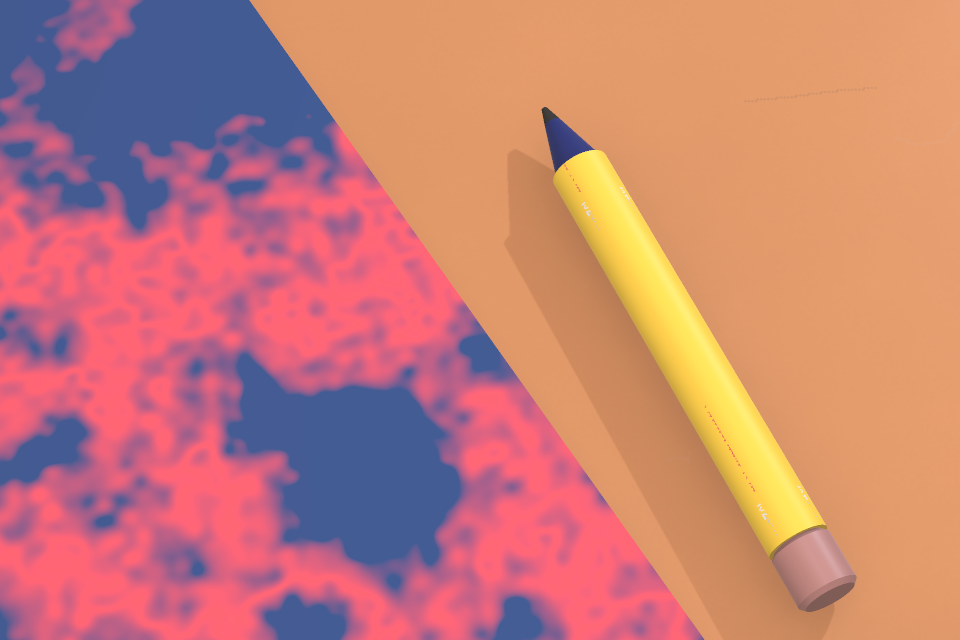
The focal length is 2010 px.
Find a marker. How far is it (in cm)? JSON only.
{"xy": [699, 373], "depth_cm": 38.5}
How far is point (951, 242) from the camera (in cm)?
41.1
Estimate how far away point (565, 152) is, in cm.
41.0
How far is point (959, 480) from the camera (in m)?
0.387
